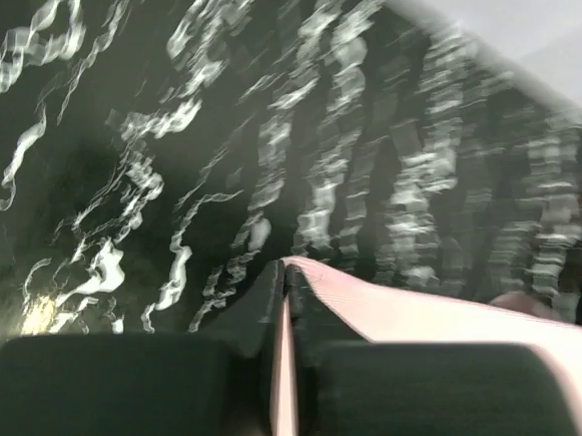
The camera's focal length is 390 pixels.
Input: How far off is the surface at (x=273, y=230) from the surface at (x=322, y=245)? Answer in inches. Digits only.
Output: 1.9
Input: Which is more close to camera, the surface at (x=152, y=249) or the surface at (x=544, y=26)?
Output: surface at (x=152, y=249)
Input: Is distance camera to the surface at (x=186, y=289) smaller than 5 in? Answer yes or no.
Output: no
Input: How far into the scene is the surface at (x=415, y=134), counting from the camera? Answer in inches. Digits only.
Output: 17.2
